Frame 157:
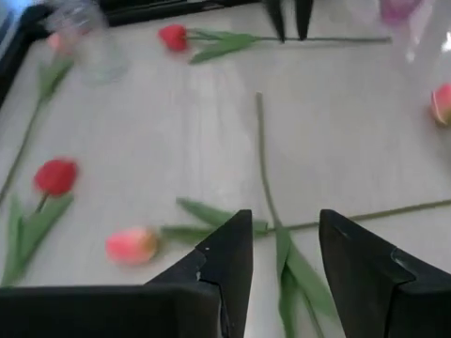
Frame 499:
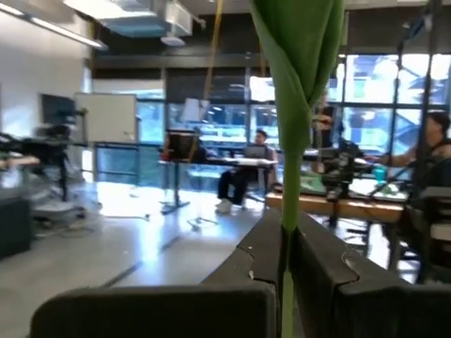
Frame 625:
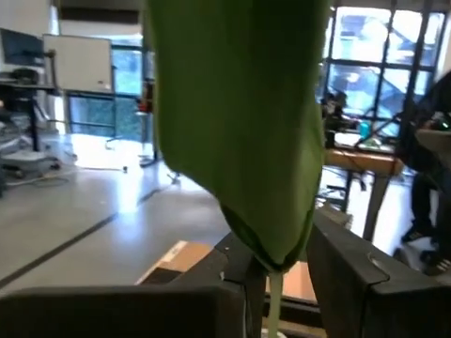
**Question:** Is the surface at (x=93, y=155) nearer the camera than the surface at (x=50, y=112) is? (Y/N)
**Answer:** Y

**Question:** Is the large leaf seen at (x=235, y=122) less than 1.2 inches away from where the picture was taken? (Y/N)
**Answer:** N

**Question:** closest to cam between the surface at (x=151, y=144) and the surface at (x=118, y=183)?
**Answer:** It's the surface at (x=118, y=183).

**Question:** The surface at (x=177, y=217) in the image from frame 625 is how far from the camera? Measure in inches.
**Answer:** Roughly 103.7 inches from the viewpoint.

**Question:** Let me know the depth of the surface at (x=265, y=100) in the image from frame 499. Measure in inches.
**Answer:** The camera is 184.7 inches from the surface at (x=265, y=100) in the image from frame 499.

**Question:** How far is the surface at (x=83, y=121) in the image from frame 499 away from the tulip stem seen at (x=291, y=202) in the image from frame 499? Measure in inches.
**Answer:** They're about 162.1 inches apart.

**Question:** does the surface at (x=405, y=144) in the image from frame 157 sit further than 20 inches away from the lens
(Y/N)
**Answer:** N

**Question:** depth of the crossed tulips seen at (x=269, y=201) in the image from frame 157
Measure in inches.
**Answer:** About 11.8 inches.

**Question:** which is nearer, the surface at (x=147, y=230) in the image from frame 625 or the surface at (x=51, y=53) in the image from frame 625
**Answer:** Closer: the surface at (x=147, y=230) in the image from frame 625

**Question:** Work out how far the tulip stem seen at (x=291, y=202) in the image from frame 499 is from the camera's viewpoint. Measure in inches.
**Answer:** 3.4 inches, roughly.

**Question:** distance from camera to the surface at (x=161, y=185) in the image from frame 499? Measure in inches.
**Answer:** 201.0 inches from the camera.

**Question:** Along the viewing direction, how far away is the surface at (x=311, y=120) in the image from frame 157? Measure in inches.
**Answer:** Its depth is about 13.4 inches.

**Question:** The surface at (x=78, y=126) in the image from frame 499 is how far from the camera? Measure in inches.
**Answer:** 147.7 inches.

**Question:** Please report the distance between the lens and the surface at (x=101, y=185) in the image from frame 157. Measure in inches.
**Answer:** Approximately 13.9 inches.

